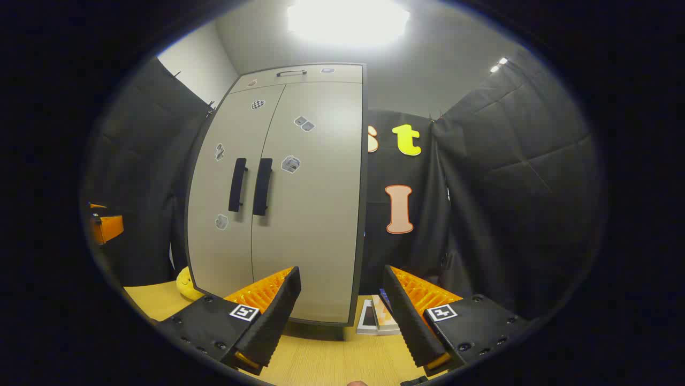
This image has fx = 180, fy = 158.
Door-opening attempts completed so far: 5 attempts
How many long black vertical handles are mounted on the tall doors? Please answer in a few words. Two handles
Give the depth of the handles at x=263, y=187 relative to the camera. Measure in inches. 13.2 inches
distance from camera to the spot at x=222, y=278 in inches? 12.8 inches
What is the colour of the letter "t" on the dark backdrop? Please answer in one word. Yellow
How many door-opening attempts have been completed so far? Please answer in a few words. 5 attempts
Estimate the distance between the camera and the cabinet at x=299, y=203. Measure in inches. 14.3 inches
what is distance of the spot at x=408, y=92 to the camera
Measure in inches. 45.3 inches
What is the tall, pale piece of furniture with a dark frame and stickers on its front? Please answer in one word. Cabinet
